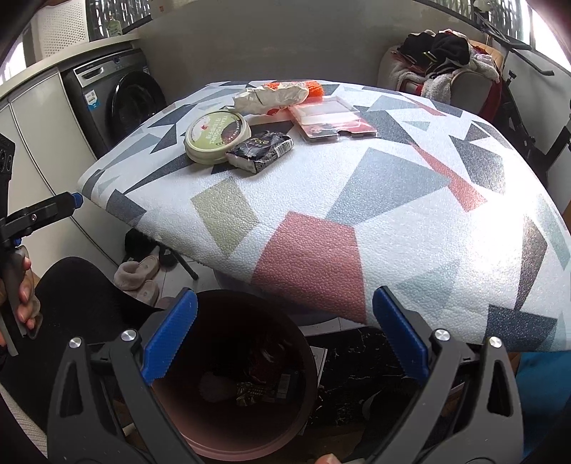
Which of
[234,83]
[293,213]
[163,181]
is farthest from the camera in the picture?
[234,83]

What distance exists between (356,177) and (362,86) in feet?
1.438

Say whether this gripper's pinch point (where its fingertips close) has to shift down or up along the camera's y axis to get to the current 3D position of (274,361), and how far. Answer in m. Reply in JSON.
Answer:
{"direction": "down", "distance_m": 0.219}

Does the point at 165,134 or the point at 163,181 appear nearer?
the point at 163,181

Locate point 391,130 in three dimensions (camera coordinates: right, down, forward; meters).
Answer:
(0.157, -0.146, 0.276)

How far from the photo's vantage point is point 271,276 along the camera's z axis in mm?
155

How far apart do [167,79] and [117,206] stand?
1.185 metres

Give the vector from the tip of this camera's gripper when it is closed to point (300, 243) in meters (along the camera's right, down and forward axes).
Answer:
(0.010, -0.026, 0.033)

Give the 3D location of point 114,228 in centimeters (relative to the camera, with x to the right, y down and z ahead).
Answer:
(-73.8, -0.1, 73.8)

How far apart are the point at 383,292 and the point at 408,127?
0.998 feet

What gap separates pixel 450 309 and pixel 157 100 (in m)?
1.371

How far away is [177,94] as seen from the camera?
3.329 ft

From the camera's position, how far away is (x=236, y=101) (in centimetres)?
25.3

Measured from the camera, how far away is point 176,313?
89 millimetres

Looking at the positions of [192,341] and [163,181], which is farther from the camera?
[192,341]

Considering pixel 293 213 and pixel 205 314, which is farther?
pixel 205 314

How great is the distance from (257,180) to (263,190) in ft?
0.064

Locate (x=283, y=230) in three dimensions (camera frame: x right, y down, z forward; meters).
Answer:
(-0.001, 0.001, 0.172)

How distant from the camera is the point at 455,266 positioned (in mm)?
129

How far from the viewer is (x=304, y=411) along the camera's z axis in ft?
0.645

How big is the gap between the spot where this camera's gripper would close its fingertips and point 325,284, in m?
0.030

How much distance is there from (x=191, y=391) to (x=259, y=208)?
1.222 ft

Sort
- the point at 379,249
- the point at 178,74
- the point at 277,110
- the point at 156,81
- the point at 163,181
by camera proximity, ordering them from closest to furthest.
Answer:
the point at 379,249, the point at 163,181, the point at 277,110, the point at 156,81, the point at 178,74

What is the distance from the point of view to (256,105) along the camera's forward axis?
26.5 centimetres

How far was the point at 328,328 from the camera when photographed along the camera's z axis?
0.569 meters

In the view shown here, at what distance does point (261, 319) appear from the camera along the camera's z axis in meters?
0.336

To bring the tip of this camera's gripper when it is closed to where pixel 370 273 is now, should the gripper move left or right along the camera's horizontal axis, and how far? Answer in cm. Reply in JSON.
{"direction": "right", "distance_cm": 5.7}
